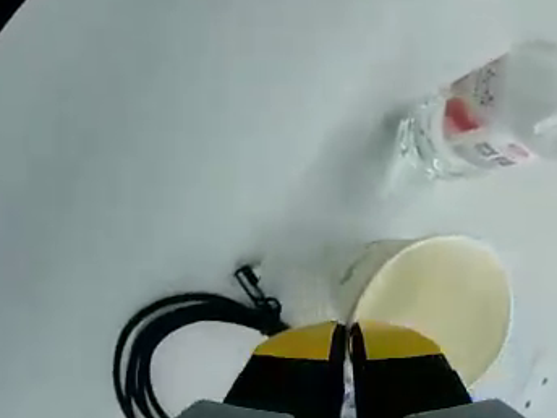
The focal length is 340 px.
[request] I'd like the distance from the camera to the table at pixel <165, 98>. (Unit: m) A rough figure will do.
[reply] 0.21 m
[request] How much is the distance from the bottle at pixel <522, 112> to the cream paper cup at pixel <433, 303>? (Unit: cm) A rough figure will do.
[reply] 9 cm
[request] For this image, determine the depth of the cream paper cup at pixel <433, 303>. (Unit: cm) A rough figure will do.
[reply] 12 cm
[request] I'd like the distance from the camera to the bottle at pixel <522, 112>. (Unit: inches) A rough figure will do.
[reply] 5 in
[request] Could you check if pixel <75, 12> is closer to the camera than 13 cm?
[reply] Nope
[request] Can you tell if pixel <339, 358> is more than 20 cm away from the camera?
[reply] Nope
